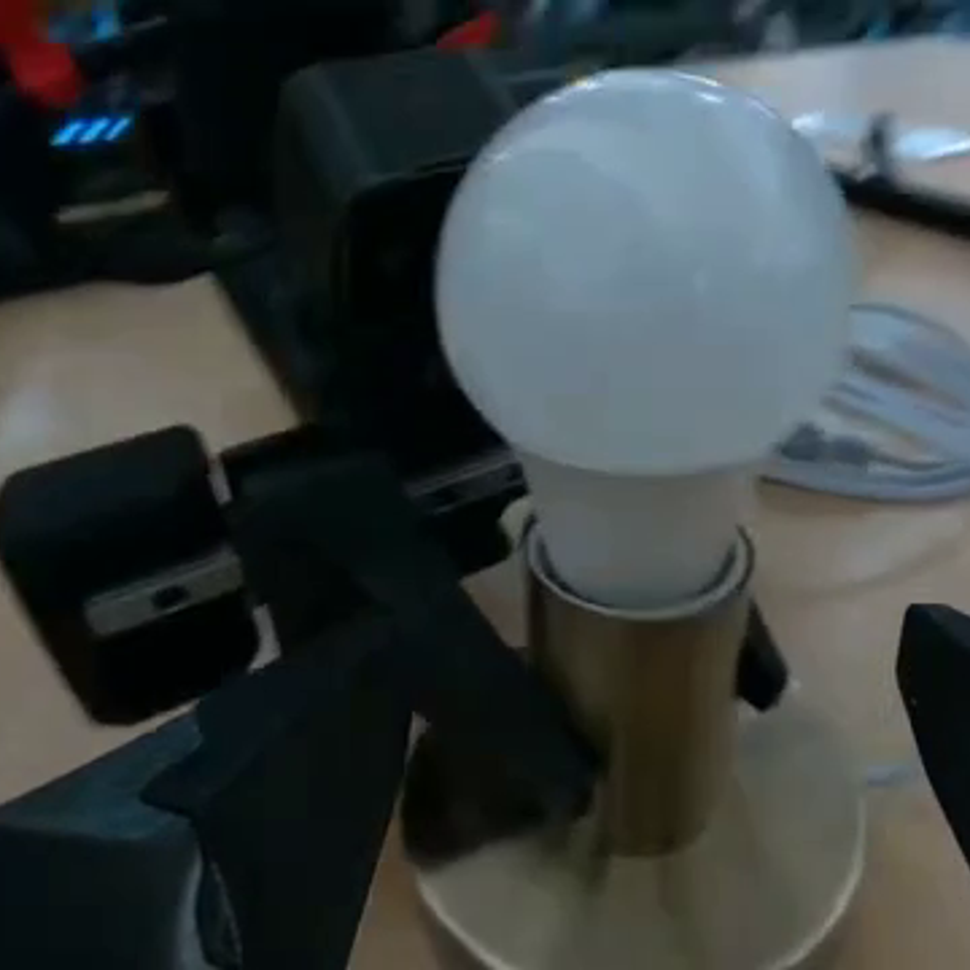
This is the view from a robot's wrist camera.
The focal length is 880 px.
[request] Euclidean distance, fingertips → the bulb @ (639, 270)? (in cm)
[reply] 4.5
